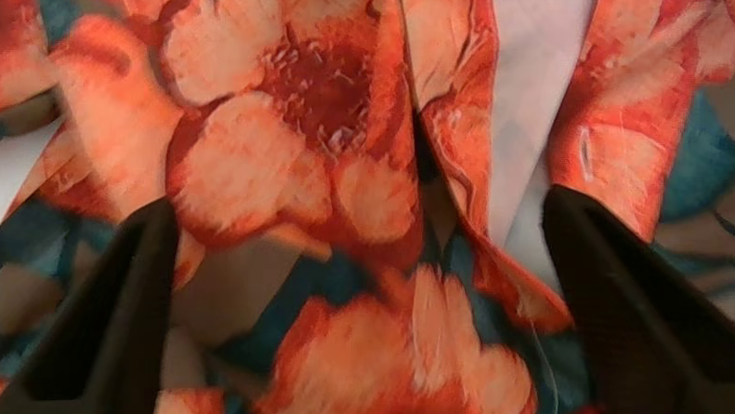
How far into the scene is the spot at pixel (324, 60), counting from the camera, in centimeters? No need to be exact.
Close to 17 cm.
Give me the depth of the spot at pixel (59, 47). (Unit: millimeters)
Looks like 130 mm.
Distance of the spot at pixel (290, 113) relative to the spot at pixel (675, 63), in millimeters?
Looks like 130 mm.
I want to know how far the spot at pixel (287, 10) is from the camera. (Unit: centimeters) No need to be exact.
Its depth is about 17 cm.
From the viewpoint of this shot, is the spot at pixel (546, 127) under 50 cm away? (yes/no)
yes
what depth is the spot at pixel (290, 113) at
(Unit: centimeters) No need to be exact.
About 17 cm from the camera.
